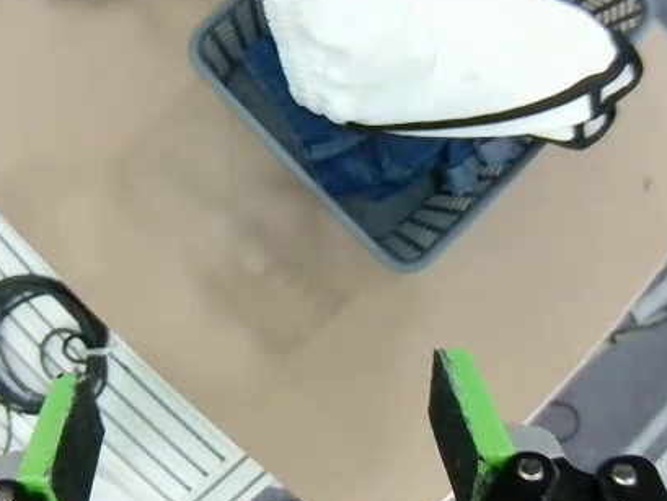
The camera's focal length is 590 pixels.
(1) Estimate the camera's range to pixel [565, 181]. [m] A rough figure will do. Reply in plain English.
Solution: The depth of pixel [565, 181] is 0.53 metres.
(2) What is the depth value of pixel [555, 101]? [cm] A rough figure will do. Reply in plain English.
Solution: In camera coordinates, pixel [555, 101] has a depth of 33 centimetres.
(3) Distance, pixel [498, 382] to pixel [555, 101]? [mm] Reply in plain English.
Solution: The straight-line distance between pixel [498, 382] and pixel [555, 101] is 297 millimetres.
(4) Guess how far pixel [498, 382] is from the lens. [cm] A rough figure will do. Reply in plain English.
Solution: The camera is separated from pixel [498, 382] by 54 centimetres.
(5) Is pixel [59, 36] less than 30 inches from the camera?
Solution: Yes.
